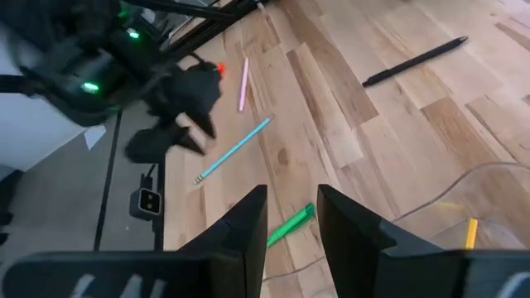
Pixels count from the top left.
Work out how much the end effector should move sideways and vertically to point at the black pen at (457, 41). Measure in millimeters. Correction is 245 millimetres to the right and 66 millimetres up.
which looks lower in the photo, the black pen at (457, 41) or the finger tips In the photo, the finger tips appear lower than the black pen at (457, 41).
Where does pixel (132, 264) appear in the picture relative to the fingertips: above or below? In the picture, pixel (132, 264) is below the fingertips.
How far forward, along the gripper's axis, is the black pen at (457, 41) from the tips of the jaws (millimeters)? Roughly 297 millimetres ahead of the tips.
